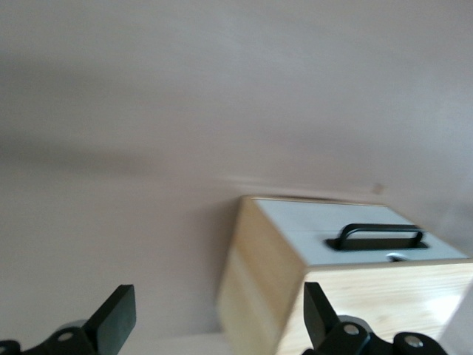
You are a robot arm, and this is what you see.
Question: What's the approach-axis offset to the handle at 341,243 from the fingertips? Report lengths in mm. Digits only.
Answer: 223

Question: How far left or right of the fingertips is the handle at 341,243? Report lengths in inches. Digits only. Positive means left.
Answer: -6

